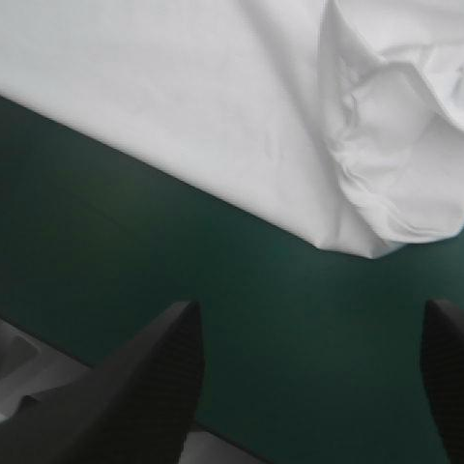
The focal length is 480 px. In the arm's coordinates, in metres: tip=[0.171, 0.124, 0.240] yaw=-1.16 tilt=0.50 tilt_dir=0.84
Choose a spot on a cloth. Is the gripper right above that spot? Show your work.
Cloth: at (353, 121)
Spot straight below the gripper: (364, 290)
Error right in the image ≈ -0.007 m
Error up in the image ≈ 0.098 m
Image right, in the arm's axes = (cos(yaw), sin(yaw)) = (cos(-1.16), sin(-1.16)) = (0.399, -0.917)
Image up, in the arm's axes = (-sin(yaw), cos(yaw)) = (0.917, 0.399)
Move = error right × image right + error up × image up = -0.007 × (0.399, -0.917) + 0.098 × (0.917, 0.399) = (0.087, 0.046) m
New position = tip + move = (0.171, 0.124) + (0.087, 0.046) = (0.258, 0.170) m
Distance to move = √(0.087² + 0.046²) = 0.098 m
Lined up (within 0.02 m)? 0.098 ≥ 0.02, so no
